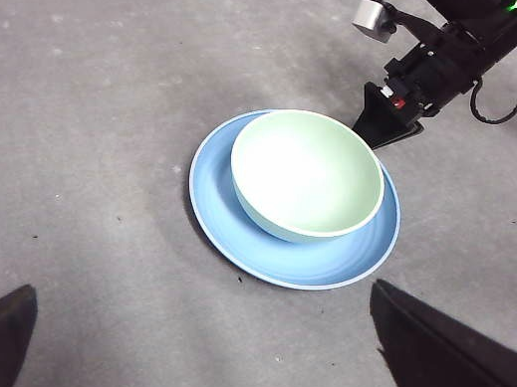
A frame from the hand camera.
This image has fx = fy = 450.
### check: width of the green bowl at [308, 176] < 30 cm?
yes

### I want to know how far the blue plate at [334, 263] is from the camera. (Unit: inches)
Looks like 16.0 in.

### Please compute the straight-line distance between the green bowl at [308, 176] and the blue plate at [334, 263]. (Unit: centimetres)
9.1 cm or so.

